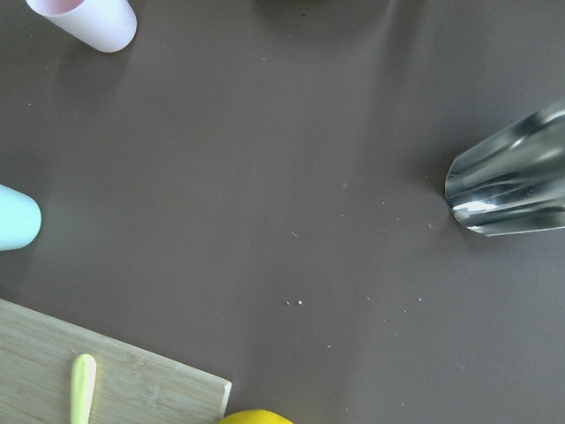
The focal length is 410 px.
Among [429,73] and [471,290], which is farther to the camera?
[429,73]

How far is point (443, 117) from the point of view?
36.3cm

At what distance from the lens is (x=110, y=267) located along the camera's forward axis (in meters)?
0.401

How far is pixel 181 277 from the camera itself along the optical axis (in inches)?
15.22

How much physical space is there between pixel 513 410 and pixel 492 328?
6.5 centimetres

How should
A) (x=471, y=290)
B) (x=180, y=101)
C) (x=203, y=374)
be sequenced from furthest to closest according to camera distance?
(x=180, y=101)
(x=203, y=374)
(x=471, y=290)

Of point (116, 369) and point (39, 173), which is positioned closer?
point (116, 369)

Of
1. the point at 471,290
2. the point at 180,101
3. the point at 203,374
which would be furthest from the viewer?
the point at 180,101

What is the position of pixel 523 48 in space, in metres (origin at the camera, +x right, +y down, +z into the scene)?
(0.212, -0.143, 0.358)

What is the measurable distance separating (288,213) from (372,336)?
0.427 ft

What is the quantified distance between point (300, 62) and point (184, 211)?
0.182 m

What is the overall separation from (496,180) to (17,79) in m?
0.498

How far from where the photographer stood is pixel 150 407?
1.213 ft

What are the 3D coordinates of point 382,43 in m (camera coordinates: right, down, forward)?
(0.093, -0.156, 0.382)

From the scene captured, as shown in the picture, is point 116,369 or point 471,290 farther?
point 116,369

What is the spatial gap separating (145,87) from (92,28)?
69 mm

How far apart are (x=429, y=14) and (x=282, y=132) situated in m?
0.174

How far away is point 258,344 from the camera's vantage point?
0.366 m

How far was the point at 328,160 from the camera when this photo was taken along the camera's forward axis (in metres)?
0.376

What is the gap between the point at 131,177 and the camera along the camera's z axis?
0.410 metres

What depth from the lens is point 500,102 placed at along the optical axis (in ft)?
1.168

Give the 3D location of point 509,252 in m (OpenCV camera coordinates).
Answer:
(0.188, 0.034, 0.339)

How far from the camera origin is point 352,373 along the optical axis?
348 millimetres
